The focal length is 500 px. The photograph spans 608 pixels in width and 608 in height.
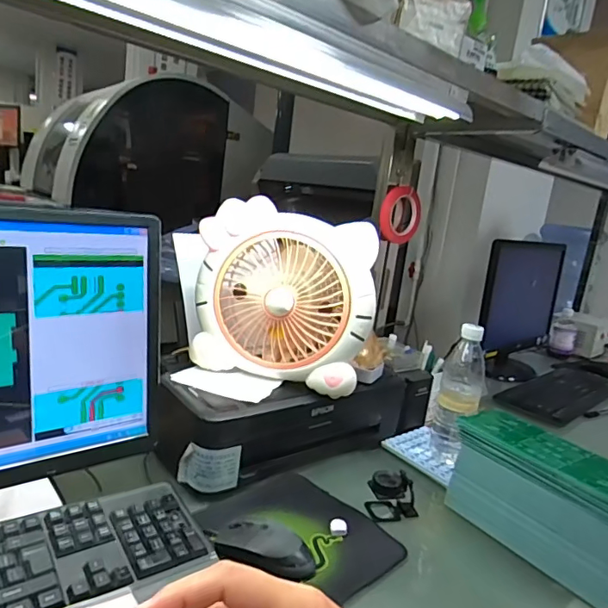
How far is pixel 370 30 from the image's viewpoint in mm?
521

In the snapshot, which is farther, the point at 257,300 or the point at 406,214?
the point at 406,214

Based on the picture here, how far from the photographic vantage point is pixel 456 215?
1.884m

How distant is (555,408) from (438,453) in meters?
0.609

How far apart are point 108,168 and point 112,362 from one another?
231.9cm

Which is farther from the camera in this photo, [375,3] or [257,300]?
[257,300]

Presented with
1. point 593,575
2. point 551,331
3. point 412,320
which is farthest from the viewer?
point 412,320

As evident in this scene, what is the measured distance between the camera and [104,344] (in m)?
0.583

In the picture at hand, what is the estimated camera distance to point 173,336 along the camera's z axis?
0.816 meters

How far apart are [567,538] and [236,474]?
408 mm

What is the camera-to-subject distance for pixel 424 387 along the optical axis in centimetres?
89.6

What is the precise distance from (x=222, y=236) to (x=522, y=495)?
52.6 cm

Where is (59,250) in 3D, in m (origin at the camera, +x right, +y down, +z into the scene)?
(-0.263, -0.058, 0.536)

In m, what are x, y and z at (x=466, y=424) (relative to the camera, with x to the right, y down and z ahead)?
(0.229, 0.170, 0.703)

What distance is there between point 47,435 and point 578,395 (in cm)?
117.1

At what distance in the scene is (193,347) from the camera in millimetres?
750

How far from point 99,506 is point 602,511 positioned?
1.824 feet

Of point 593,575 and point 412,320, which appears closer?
point 593,575

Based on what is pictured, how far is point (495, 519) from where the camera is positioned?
65.4cm

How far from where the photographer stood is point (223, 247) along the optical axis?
0.719m

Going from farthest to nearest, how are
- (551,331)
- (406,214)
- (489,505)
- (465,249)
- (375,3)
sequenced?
1. (465,249)
2. (551,331)
3. (406,214)
4. (489,505)
5. (375,3)

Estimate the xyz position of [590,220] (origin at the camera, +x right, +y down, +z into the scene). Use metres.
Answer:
(0.977, -0.284, 1.699)

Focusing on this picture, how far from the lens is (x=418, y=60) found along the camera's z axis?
57.9cm
